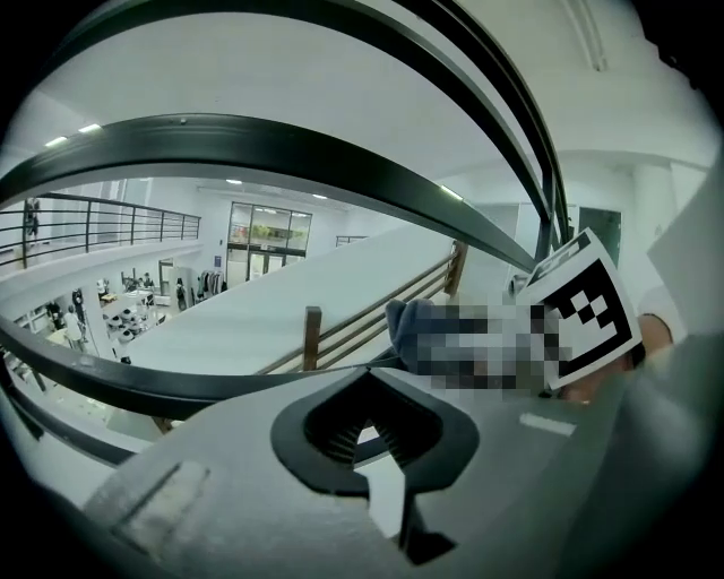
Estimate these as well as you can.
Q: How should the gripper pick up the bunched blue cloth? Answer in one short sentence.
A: Pinch a raised fold of the cloth gently and lift it slowly so it doesn't snag on the railing.
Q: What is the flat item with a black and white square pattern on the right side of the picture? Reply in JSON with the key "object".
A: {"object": "printed fiducial marker"}
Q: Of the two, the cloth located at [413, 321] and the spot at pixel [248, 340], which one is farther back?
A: I'd go with the spot at pixel [248, 340].
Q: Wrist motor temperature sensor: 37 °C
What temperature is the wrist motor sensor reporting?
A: 37 °C
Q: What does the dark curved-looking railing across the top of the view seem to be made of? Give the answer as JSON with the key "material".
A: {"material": "painted metal"}
